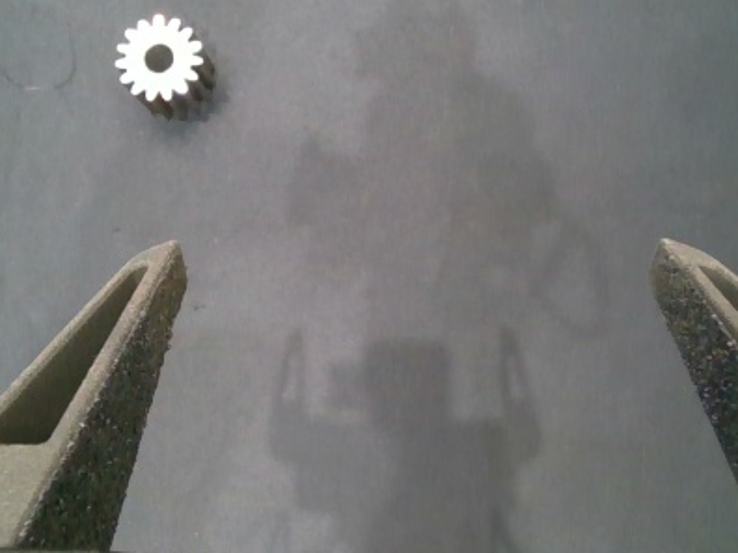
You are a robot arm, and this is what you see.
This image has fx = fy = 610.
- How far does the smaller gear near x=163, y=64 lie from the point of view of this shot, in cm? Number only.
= 30.1
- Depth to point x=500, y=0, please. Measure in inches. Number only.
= 12.5
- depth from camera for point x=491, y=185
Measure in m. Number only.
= 0.309
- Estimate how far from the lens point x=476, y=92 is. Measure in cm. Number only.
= 31.3
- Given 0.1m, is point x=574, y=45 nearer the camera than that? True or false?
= False.
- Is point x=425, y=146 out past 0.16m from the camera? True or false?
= True.
